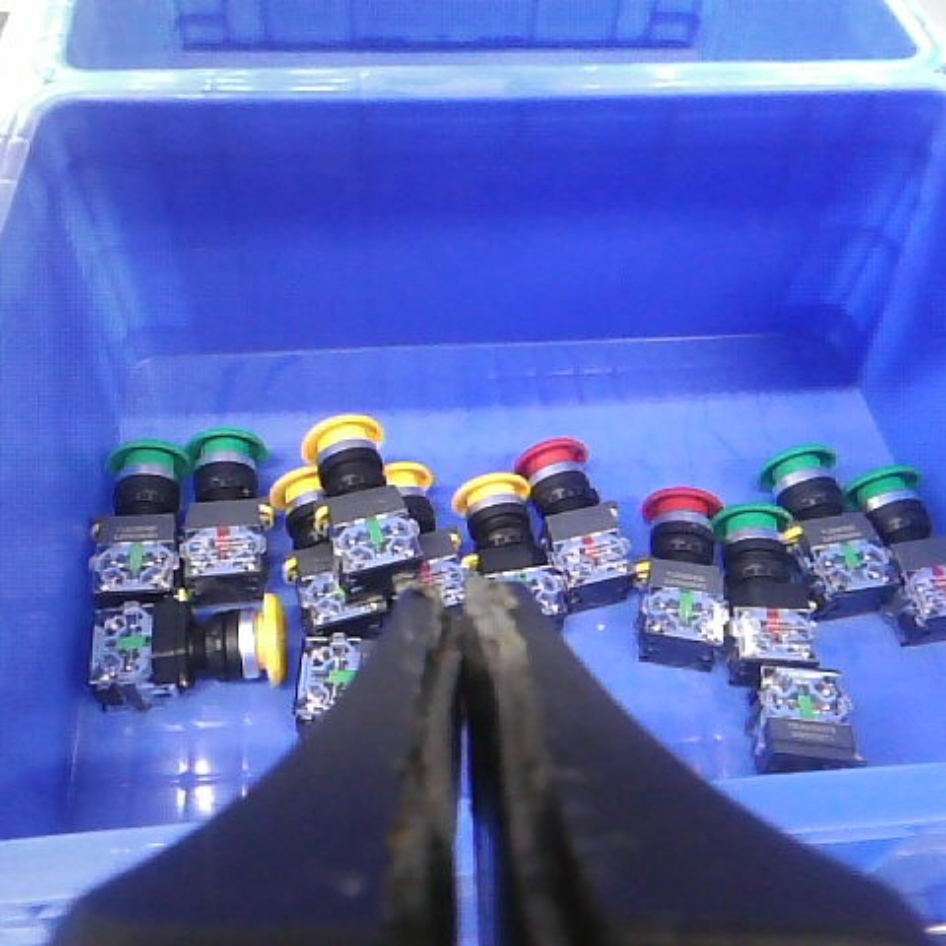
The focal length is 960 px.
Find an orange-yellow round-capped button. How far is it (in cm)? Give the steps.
Position in the image: (336, 428)
Edge pixels: (302, 445), (380, 423)
Size in the image = √((380 - 302)² + (445 - 423)²) = 81 px
Actual size ≈ 3.6 cm
Distance from the camera = focal length × actual size / size in the image = 960 × 3.6 / 81 = 42.7 cm
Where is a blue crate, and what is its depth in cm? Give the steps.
Position in the image: (95, 34)
Edge pixels: (50, 36), (929, 36)
Size in the image = 929 - 50 = 879 px
Actual size ≈ 41.2 cm
Distance from the camera = focal length × actual size / size in the image = 960 × 41.2 / 879 = 45.0 cm
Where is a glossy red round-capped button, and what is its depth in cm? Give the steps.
Position in the image: (678, 497)
Edge pixels: (642, 505), (719, 500)
Size in the image = √((719 - 642)² + (505 - 500)²) = 77 px
Actual size ≈ 3.5 cm
Distance from the camera = focal length × actual size / size in the image = 960 × 3.5 / 77 = 43.6 cm
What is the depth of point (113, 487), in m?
0.45
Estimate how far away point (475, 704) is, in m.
0.10
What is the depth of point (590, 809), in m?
0.06
